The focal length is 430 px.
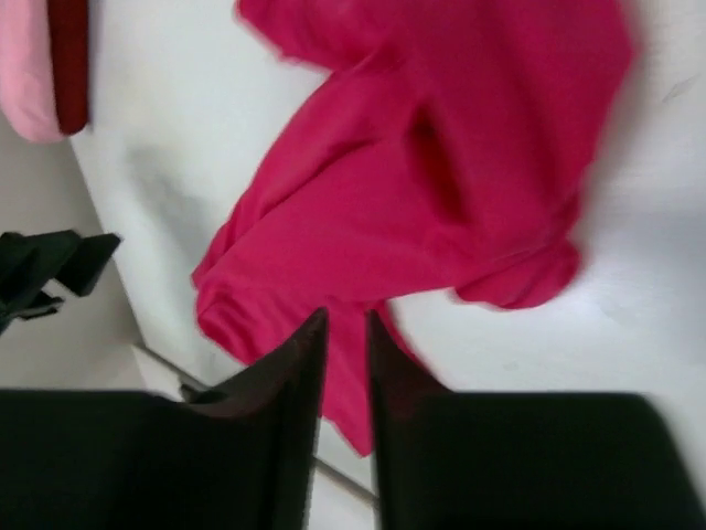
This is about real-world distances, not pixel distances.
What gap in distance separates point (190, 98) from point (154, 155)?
119 mm

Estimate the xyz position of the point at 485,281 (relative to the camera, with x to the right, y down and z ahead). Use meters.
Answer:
(0.062, 0.010, 0.218)

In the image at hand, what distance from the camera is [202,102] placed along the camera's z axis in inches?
14.50

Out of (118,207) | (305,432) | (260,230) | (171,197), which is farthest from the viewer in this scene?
(118,207)

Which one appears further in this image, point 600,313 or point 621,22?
point 600,313

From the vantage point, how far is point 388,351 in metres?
0.104

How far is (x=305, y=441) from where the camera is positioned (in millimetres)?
96

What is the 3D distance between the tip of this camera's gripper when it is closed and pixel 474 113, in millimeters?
103

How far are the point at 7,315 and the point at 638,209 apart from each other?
0.454m

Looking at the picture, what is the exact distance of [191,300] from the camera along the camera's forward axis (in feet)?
1.805

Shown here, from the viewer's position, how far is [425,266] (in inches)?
9.88

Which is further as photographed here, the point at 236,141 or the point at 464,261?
the point at 236,141

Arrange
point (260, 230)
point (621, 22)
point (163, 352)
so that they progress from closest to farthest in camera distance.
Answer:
1. point (621, 22)
2. point (260, 230)
3. point (163, 352)

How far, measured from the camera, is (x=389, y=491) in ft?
0.203

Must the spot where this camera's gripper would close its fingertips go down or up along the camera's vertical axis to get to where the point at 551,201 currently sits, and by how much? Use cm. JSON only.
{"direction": "up", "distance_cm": 4.4}

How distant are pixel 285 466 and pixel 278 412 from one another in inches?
0.49

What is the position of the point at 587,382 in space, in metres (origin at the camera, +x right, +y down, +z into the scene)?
(0.118, 0.063, 0.225)

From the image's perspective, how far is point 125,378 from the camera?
0.819 metres

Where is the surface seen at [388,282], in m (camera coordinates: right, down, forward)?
(0.016, 0.013, 0.275)

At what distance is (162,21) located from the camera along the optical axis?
1.192ft

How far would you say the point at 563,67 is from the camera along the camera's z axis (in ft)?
0.553

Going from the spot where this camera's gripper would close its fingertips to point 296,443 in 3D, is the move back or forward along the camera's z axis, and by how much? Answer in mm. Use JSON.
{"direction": "back", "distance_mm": 65}

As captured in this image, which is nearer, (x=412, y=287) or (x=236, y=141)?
(x=412, y=287)

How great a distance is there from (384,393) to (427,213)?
0.548ft

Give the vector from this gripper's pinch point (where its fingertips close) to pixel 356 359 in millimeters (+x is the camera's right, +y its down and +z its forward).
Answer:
(1, 58, 193)

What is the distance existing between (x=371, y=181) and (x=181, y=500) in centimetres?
22.4

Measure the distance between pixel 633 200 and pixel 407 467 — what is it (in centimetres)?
18.2
